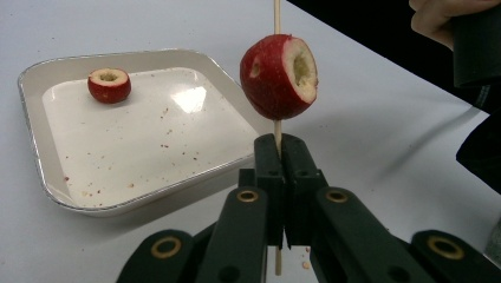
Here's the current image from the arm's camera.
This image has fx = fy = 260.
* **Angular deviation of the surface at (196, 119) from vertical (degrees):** 89 degrees
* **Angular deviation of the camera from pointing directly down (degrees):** 48 degrees
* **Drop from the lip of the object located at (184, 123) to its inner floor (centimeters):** 1.5 cm
